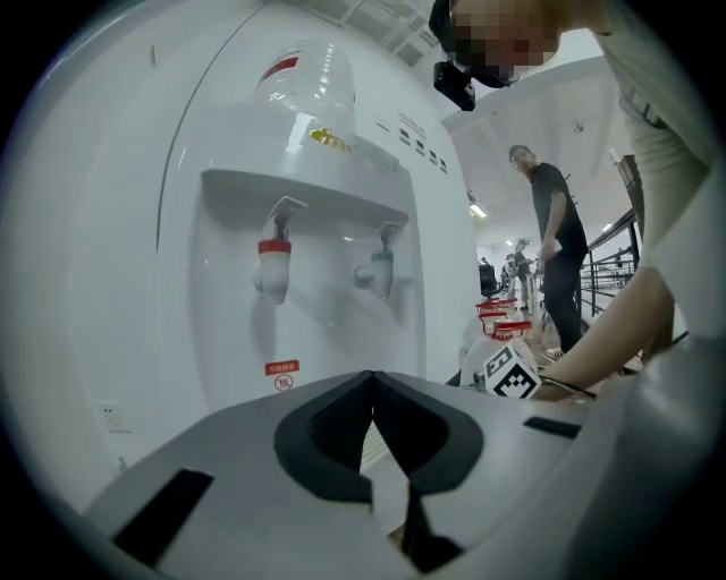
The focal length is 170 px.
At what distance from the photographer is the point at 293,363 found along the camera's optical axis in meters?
0.161

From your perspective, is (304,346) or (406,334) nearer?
(304,346)

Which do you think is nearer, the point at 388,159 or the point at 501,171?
the point at 388,159

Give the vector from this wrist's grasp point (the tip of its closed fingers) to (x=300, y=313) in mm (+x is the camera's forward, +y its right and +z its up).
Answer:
(59, -76, 30)

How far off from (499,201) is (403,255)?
6060mm

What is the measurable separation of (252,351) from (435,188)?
3.577ft

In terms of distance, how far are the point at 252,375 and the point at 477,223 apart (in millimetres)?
6549

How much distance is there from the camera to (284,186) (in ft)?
0.446

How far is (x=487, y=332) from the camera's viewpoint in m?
0.492

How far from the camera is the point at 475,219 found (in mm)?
4824

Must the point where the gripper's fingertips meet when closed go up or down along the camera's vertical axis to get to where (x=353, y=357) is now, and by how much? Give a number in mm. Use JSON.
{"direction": "down", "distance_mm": 29}

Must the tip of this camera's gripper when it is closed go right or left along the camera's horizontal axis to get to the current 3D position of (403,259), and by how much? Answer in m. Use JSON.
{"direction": "right", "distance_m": 0.045}

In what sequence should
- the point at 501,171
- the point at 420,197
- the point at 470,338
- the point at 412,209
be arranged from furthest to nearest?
the point at 501,171 > the point at 470,338 > the point at 420,197 > the point at 412,209

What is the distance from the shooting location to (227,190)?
0.112 metres

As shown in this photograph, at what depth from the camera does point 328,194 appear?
0.161 m

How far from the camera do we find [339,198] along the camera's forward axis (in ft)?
0.563

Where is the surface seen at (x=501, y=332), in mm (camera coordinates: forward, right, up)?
(415, 396, -121)

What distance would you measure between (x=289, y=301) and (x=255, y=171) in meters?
0.126

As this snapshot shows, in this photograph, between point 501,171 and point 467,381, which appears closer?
point 467,381

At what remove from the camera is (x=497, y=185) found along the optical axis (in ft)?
11.692

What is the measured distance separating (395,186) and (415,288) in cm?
14.9

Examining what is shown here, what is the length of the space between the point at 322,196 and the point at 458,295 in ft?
3.217

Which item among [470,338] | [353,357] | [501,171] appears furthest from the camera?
[501,171]

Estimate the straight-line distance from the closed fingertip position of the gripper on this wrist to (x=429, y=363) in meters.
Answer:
0.750

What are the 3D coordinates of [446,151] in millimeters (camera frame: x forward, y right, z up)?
(1058, 637, 1111)

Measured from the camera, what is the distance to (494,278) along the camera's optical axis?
3.885 meters

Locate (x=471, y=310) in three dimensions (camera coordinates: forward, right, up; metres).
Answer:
(1.048, 0.712, -0.136)
